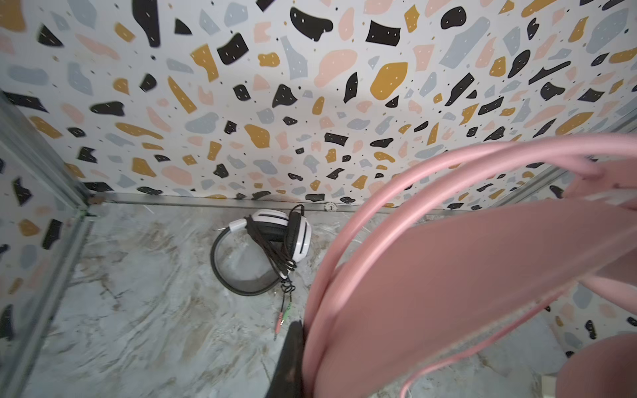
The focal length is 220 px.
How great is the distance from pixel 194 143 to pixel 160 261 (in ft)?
0.755

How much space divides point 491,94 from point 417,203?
53.5cm

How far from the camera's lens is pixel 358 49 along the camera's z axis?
0.341 meters

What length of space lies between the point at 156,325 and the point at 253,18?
479 millimetres

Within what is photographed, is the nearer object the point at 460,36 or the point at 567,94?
the point at 460,36

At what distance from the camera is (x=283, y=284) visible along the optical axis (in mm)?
446

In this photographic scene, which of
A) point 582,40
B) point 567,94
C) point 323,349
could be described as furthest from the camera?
point 567,94

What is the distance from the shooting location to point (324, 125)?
0.445m

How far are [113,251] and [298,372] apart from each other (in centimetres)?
53.3

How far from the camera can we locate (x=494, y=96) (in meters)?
0.444

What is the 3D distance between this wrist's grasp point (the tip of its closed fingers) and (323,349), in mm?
31

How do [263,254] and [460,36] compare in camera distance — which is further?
[263,254]

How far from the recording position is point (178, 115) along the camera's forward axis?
383mm

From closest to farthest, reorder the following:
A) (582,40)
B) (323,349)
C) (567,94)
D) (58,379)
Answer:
(323,349)
(58,379)
(582,40)
(567,94)

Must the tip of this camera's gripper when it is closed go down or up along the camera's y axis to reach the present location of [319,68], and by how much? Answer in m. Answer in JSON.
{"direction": "up", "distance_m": 0.260}

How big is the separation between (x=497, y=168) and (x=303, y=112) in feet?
1.288

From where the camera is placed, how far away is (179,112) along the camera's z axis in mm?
379

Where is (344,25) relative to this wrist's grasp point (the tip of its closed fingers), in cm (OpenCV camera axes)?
(4.3, -29.3, 21.9)

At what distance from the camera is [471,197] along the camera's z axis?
0.741 metres

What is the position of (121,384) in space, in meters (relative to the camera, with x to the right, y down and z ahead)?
(-0.299, 0.253, 0.346)

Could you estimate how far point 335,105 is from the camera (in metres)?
0.413

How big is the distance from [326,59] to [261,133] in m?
0.171

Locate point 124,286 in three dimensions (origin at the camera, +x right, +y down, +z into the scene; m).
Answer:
(-0.348, 0.132, 0.411)

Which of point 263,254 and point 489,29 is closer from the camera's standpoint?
point 489,29

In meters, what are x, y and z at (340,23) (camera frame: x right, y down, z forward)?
(0.037, -0.243, 0.312)

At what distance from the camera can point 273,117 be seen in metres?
0.414

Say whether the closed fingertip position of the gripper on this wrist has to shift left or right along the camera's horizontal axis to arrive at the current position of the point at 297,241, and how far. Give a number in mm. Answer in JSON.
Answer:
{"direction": "left", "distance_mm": 32}
